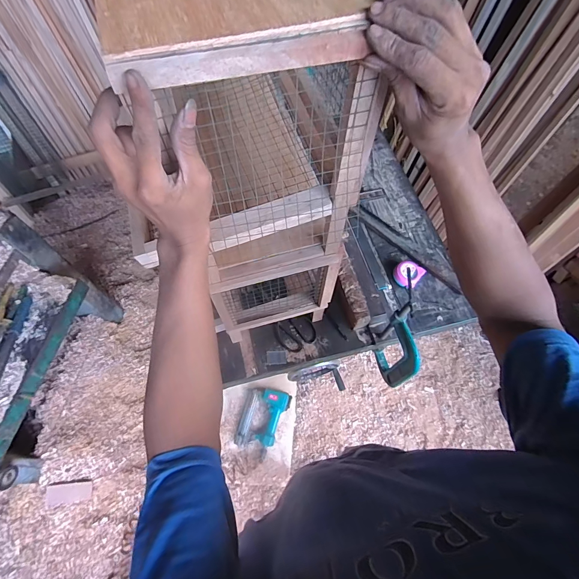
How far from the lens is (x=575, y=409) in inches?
11.24

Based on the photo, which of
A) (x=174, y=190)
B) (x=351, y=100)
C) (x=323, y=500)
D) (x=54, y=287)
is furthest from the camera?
(x=54, y=287)

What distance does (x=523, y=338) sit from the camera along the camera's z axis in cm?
35.3

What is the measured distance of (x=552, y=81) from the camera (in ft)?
3.693

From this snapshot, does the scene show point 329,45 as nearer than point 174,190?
Yes

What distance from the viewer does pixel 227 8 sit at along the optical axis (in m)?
0.258

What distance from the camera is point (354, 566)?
0.264 metres

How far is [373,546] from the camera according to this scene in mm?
280

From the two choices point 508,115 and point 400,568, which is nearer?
point 400,568

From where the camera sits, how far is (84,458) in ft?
4.045

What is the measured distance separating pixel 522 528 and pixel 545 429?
0.310ft

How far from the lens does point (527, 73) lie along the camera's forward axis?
1.201 m

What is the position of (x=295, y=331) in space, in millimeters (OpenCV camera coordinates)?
(15, 100, 825)

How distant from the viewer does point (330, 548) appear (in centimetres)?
29.9

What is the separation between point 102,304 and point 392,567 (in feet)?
4.606

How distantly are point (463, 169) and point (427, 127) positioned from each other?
69mm

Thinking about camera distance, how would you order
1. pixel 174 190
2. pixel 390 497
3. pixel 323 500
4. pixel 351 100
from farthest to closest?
pixel 323 500 → pixel 390 497 → pixel 351 100 → pixel 174 190

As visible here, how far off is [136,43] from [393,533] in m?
0.422

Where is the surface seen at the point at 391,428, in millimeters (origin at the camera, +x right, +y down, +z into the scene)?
(425, 577, 1424)

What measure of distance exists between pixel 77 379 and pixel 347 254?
114.0 cm

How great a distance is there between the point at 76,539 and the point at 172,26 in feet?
5.327

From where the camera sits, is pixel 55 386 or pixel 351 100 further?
pixel 55 386

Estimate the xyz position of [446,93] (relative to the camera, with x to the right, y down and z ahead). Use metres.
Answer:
(0.118, -0.147, 0.258)
